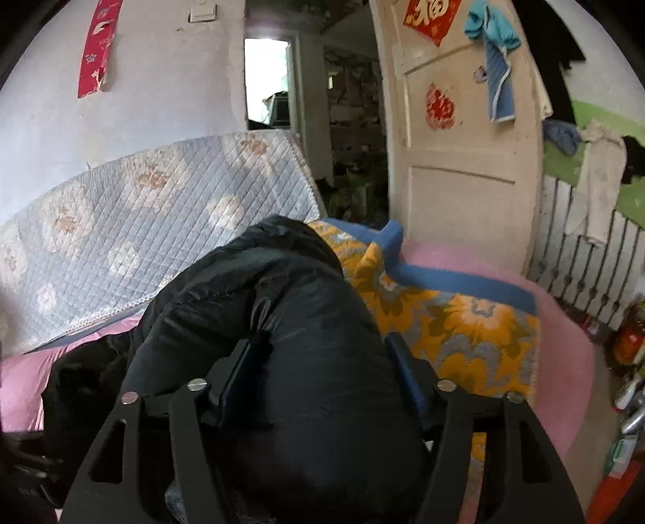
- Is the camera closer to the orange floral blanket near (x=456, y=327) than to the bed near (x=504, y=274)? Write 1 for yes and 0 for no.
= 1
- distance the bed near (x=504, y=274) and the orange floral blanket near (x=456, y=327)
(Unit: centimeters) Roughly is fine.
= 11
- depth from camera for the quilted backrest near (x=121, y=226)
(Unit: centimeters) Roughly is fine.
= 47
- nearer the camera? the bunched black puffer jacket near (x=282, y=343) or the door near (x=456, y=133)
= bunched black puffer jacket
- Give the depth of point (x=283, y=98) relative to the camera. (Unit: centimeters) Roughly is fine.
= 234
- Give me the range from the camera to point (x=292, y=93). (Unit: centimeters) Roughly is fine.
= 194
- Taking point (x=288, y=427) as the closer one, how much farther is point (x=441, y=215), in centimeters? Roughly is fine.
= 95
